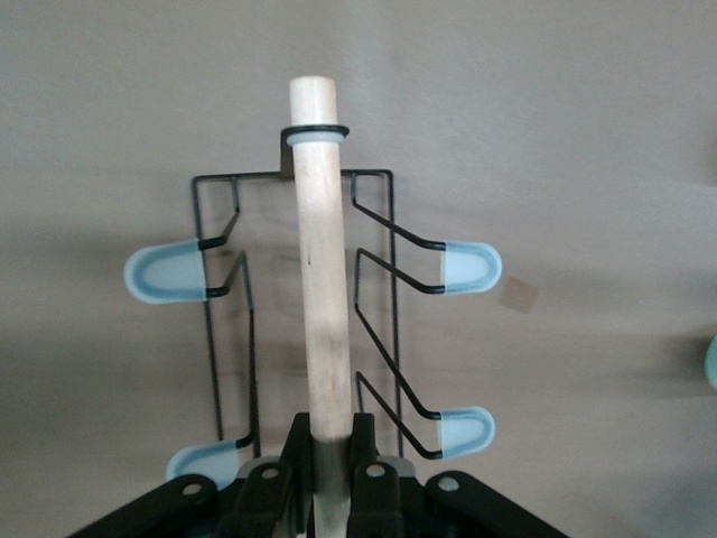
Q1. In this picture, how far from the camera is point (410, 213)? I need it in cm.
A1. 32.0 centimetres

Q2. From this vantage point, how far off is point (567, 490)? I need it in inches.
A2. 15.5 inches

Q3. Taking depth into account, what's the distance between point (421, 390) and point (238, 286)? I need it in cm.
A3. 16.5 centimetres

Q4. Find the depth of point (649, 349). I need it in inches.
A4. 14.9 inches

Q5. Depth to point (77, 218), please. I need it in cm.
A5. 28.3 centimetres

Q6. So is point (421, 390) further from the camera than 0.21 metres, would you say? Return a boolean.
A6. true

